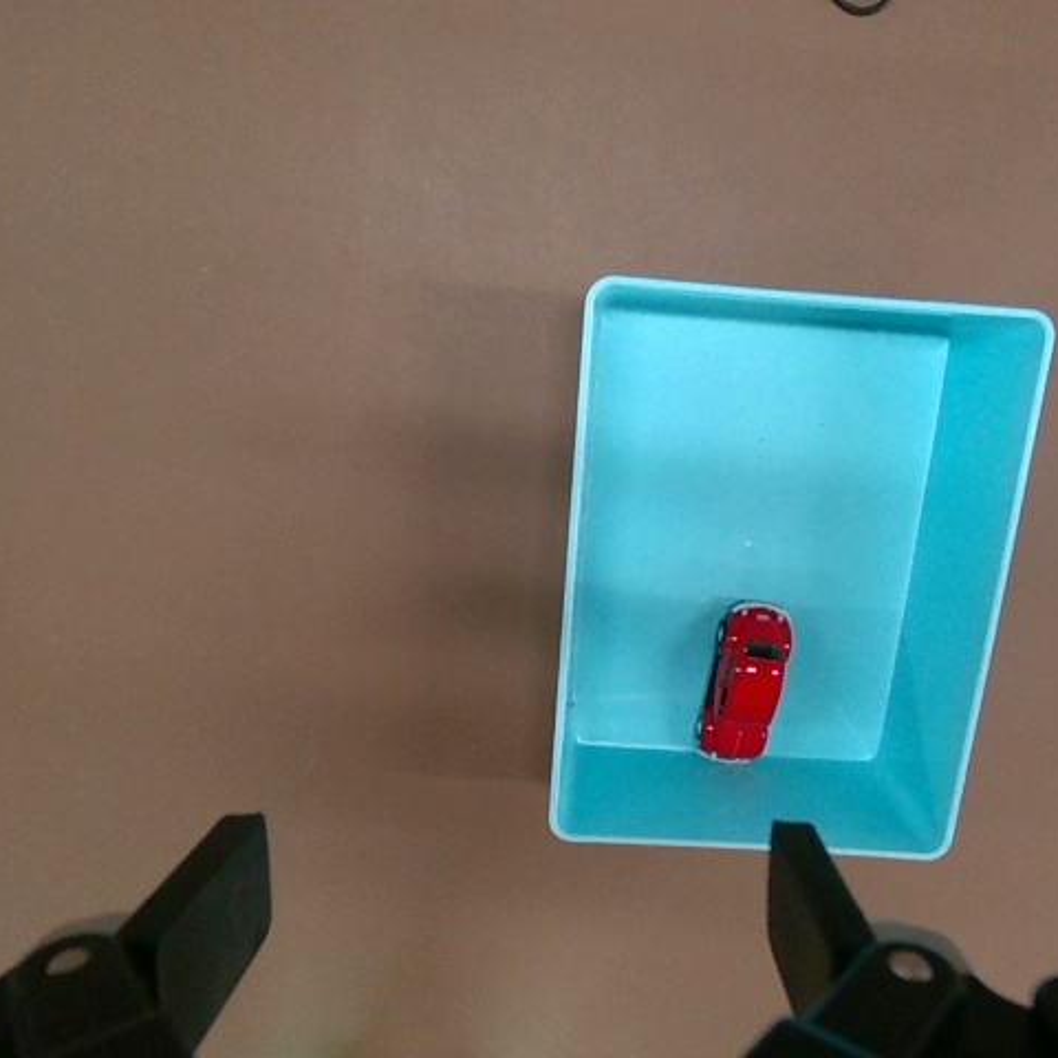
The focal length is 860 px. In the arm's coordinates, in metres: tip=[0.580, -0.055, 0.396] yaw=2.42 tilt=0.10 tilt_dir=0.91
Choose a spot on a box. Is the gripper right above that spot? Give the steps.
Box: pixel (986, 554)
Spot straight below the gripper: (556, 492)
Error right in the picture ≈ 0.246 m
Error up in the picture ≈ -0.025 m
Picture right, in the arm's axes = (cos(yaw), sin(yaw)) = (cos(2.42), sin(2.42)) = (-0.751, 0.661)
Picture up, in the arm's axes = (-sin(yaw), cos(yaw)) = (-0.661, -0.751)
Move = error right × picture right + error up × picture up = 0.246 × (-0.751, 0.661) + (-0.025) × (-0.661, -0.751) = (-0.168, 0.181) m
New position = tip + move = (0.580, -0.055) + (-0.168, 0.181) = (0.412, 0.126) m
Length of the move = √((-0.168)² + 0.181²) = 0.247 m
Lined up (within 0.02 m)? 0.247 ≥ 0.02, so no
